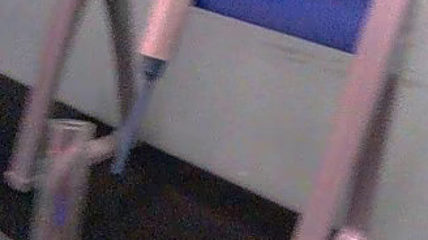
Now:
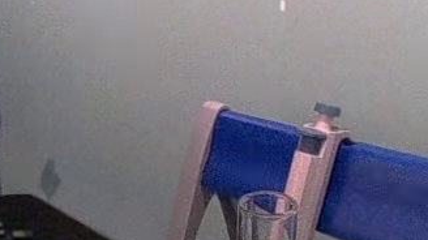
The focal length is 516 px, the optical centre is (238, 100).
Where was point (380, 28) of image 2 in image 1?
out of view
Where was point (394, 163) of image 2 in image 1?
out of view
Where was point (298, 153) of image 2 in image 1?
out of view
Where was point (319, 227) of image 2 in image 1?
[195, 3]
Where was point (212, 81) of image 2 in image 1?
out of view
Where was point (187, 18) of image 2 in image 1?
out of view
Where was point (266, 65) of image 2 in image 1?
out of view
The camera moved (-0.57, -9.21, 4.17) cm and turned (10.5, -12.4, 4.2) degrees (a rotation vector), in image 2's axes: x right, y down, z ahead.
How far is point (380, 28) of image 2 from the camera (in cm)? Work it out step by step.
Same point in image 1: out of view, so can't triangulate
Depth ≈ 45.2 cm
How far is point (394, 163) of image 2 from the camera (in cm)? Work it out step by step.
Same point in image 1: out of view, so can't triangulate
Depth ≈ 33.9 cm
